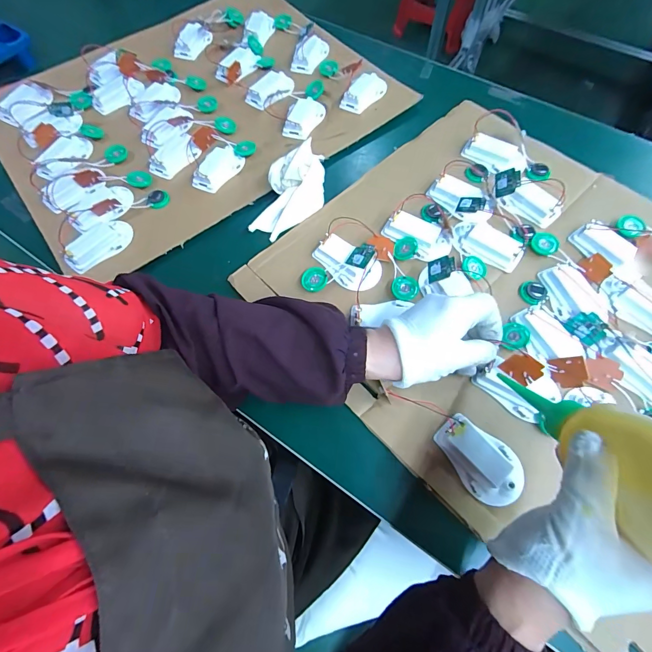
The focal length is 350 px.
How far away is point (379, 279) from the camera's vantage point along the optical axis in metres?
0.40

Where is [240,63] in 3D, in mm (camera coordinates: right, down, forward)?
(-133, -410, 543)

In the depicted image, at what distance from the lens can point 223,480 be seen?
0.21m

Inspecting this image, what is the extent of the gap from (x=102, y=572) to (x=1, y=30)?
2.42m

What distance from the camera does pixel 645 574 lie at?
0.586ft

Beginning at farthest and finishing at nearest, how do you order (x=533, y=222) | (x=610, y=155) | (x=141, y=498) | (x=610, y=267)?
(x=610, y=155), (x=533, y=222), (x=610, y=267), (x=141, y=498)

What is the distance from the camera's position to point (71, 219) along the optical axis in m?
0.43

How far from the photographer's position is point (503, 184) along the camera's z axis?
15.99 inches

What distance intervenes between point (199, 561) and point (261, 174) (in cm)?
43.1

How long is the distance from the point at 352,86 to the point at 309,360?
0.44 m

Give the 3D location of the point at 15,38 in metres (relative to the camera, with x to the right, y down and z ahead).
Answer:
(-1.412, -1.310, 1.584)

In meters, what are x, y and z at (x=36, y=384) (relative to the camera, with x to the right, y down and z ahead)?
(-0.132, 0.027, 0.159)

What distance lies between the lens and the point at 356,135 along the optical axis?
1.569 feet

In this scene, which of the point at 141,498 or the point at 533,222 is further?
the point at 533,222

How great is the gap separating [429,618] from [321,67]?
66.9 cm

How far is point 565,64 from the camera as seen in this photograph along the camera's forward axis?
1550mm

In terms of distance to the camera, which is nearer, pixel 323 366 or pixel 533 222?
pixel 323 366

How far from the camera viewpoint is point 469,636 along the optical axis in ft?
0.67

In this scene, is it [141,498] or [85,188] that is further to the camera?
[85,188]

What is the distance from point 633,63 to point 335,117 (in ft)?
5.46

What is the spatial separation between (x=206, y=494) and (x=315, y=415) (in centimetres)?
15.2

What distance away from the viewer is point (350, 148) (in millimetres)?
477

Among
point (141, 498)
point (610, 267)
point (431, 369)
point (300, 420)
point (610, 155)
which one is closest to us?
point (141, 498)
